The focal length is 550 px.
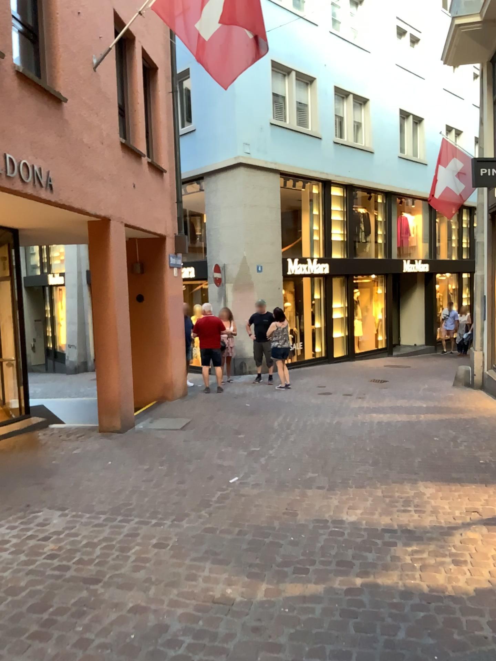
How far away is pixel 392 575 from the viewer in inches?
111

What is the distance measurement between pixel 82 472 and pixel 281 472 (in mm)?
1714

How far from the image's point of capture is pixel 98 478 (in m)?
4.61

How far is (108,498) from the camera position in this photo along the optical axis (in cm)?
408

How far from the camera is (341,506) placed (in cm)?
394

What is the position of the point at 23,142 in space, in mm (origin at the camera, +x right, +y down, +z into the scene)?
(-1880, -1524, 4641)

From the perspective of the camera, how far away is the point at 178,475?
4758 mm

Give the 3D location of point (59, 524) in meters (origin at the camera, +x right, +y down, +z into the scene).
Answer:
(-1.19, 1.28, 3.52)

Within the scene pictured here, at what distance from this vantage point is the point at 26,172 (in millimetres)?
4656

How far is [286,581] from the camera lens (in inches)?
110

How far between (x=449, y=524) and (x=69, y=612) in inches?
91.9

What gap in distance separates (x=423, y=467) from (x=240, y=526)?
2043mm

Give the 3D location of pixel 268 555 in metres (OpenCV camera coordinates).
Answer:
(0.12, 1.31, 3.11)

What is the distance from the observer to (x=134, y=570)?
9.46 ft

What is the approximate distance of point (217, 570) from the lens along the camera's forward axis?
2908mm
